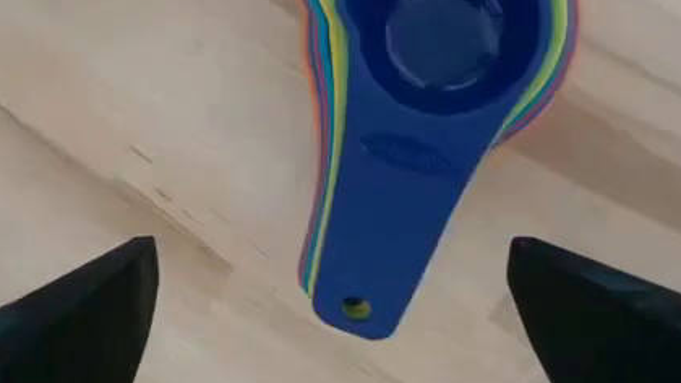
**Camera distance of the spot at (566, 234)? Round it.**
That's 22 cm.

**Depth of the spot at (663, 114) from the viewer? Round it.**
It's about 21 cm away.

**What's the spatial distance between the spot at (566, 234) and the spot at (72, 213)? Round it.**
About 23 cm.

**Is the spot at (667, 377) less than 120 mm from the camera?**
yes

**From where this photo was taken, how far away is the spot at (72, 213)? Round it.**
That's 25 cm.

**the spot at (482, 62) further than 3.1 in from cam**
yes

